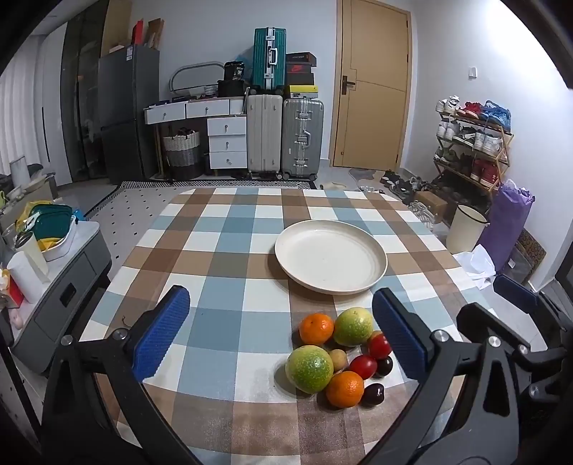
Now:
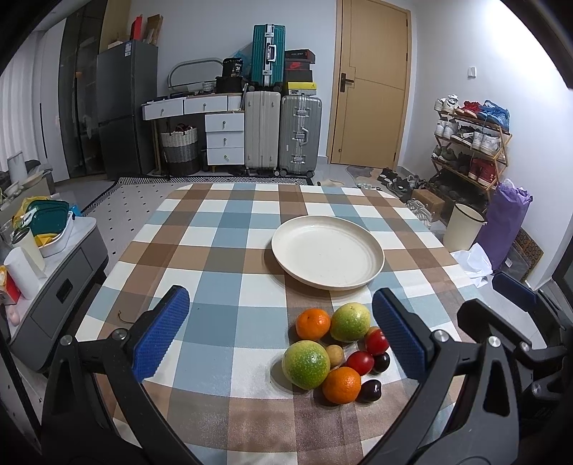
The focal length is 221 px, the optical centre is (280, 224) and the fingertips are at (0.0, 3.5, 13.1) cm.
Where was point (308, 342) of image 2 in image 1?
[311, 346]
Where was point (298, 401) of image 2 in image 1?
[301, 404]
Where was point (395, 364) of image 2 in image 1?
[397, 367]
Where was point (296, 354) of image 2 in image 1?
[300, 359]
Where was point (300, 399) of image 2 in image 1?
[304, 402]
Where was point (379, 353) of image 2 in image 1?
[382, 357]
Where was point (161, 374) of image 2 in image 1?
[162, 376]
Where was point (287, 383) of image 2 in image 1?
[291, 388]
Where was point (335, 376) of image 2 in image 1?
[338, 380]
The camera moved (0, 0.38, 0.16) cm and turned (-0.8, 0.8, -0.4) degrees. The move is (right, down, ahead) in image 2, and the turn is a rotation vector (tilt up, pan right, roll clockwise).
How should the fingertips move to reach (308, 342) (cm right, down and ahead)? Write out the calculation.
Same point in image 1: (311, 346)
Lens distortion: too large to triangulate
Estimated depth ≈ 22.0 cm
Right of the camera ≈ 3.1 cm
Down from the camera ≈ 13.1 cm
From the fingertips = (right, down, depth) - fingertips = (3.1, 13.1, 22.0) - (0.0, 3.5, 13.1) = (3.1, 9.6, 8.9) cm
Would closing now pinch that exact spot? no
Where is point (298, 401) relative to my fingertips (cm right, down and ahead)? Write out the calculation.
Same point in image 1: (301, 404)
Lens distortion: too large to triangulate
Estimated depth ≈ 21.0 cm
Right of the camera ≈ 2.3 cm
Down from the camera ≈ 22.2 cm
From the fingertips = (right, down, depth) - fingertips = (2.3, 22.2, 21.0) - (0.0, 3.5, 13.1) = (2.3, 18.7, 7.9) cm
Would closing now pinch that exact spot? no
